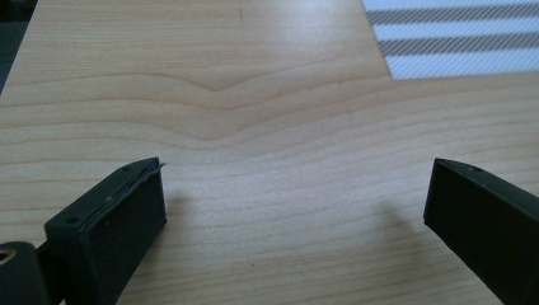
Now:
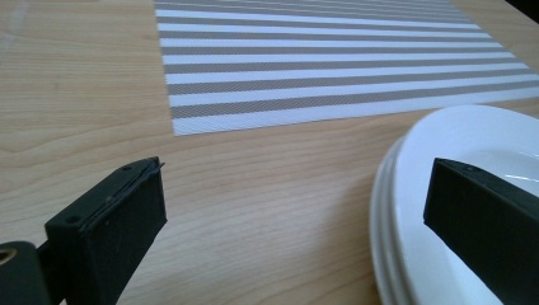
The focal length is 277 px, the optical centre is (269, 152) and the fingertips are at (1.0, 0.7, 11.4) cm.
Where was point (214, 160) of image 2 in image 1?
[452, 116]
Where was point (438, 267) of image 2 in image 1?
out of view
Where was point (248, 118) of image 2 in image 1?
[490, 60]
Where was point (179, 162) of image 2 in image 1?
[407, 115]
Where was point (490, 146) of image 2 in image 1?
out of view
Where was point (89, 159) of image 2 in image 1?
[297, 104]
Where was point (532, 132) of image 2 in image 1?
out of view
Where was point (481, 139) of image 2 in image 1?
out of view
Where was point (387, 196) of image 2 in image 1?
out of view
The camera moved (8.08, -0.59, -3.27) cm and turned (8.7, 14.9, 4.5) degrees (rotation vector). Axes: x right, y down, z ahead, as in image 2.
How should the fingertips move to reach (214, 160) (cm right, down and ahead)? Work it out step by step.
In image 1: (452, 116)
Lens distortion: small
Corrected for the turn = (452, 116) rotated by (-8.7, -14.9, -4.5) degrees = (359, 150)
Disparity in x = 359 − 214 = 145 px
Pixels from centre = 359 − 269 = 90 px
Depth = (focal length × move right − pixels from centre × move ahead) ÷ disparity = (277 × 8.08 − 90 × (-3.27)) ÷ 145 = (2238.16 − (-294.3)) ÷ 145 = 2532.46 ÷ 145 = 17.5 cm
Right of the camera = (x − centre x) × depth ÷ focal length = (214 − 269) × 17.5 ÷ 277 = -3.5 cm
Down from the camera = (y − centre y) × depth ÷ focal length = (160 − 152) × 17.5 ÷ 277 = 0.5 cm
From the fingertips = (right, down, depth) − fingertips = (-3.5, 0.5, 17.5) − (1.0, 0.7, 11.4) = (-4.5, -0.2, 6.1) cm
Between the fingers? no
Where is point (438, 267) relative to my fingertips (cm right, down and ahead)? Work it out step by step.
In image 1: out of view, so can't triangulate
Depth ≈ 11.0 cm
Right of the camera = (x − centre x) × depth ÷ focal length = (438 − 269) × 11.0 ÷ 277 = 6.7 cm
Down from the camera = (y − centre y) × depth ÷ focal length = (267 − 152) × 11.0 ÷ 277 = 4.6 cm
From the fingertips = (right, down, depth) − fingertips = (6.7, 4.6, 11.0) − (1.0, 0.7, 11.4) = (5.7, 3.9, -0.4) cm
Between the fingers? no
